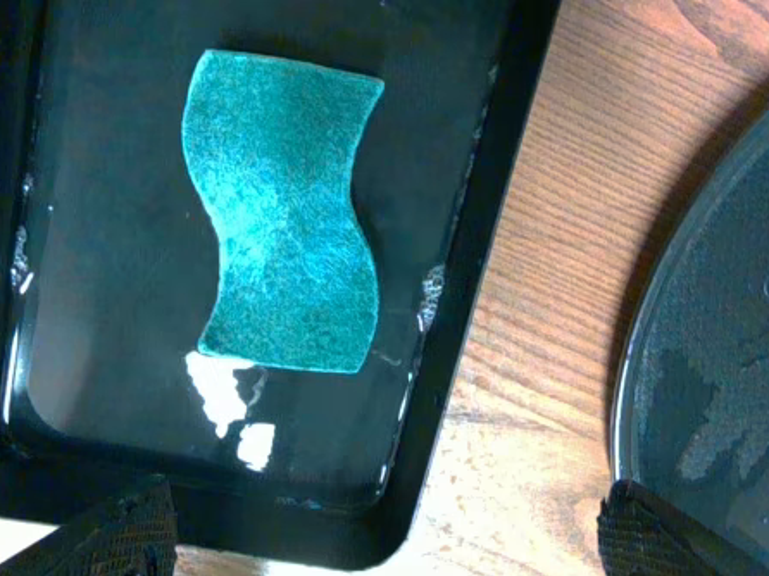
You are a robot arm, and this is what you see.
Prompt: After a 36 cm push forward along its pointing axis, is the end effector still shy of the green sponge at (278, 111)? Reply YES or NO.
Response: NO

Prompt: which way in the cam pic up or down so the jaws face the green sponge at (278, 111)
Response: up

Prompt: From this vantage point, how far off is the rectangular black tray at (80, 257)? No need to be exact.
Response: 23 cm

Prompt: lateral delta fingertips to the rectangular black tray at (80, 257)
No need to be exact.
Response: left by 13 cm

